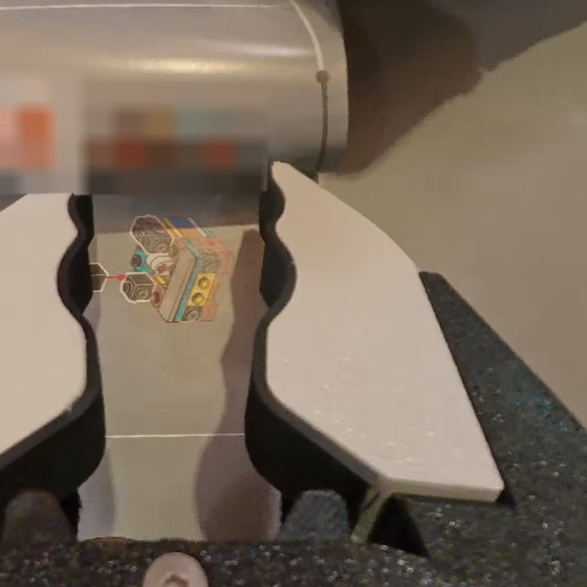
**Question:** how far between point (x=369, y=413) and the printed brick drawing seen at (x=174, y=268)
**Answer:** The distance is about 0.104 m.

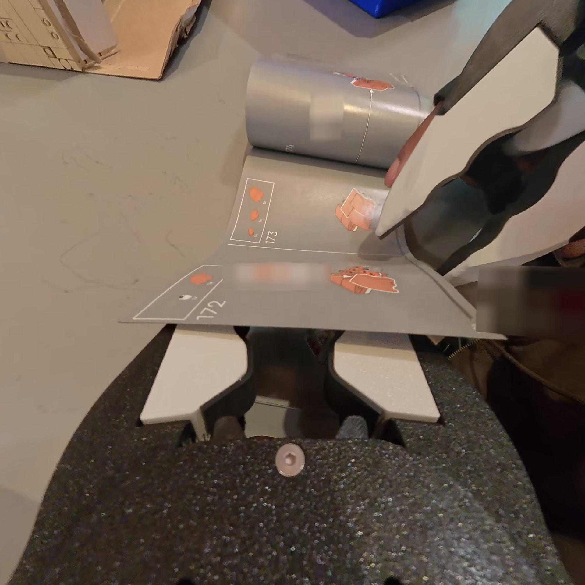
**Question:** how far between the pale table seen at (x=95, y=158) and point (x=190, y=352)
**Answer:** The distance is about 0.214 m.

